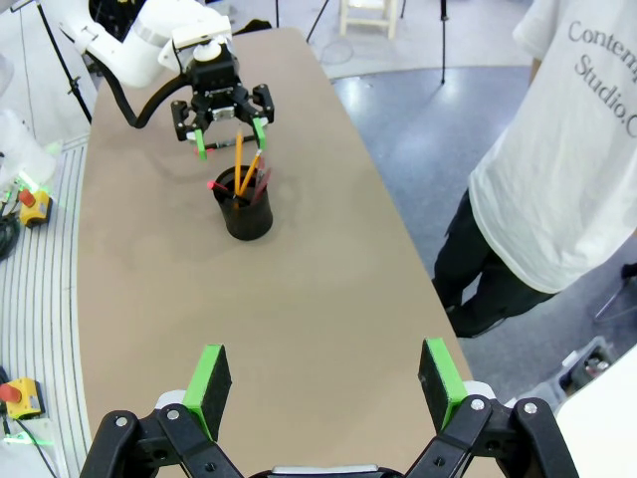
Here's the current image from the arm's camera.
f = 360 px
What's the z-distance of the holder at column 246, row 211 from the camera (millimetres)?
That's 525 millimetres.

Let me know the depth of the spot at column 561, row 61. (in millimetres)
That's 418 millimetres.

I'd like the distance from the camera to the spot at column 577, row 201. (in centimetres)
Depth: 49.0 centimetres.

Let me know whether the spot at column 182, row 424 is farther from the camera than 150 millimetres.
No

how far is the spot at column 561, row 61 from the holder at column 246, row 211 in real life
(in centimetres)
~55.0 centimetres

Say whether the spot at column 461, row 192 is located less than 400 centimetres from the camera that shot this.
Yes

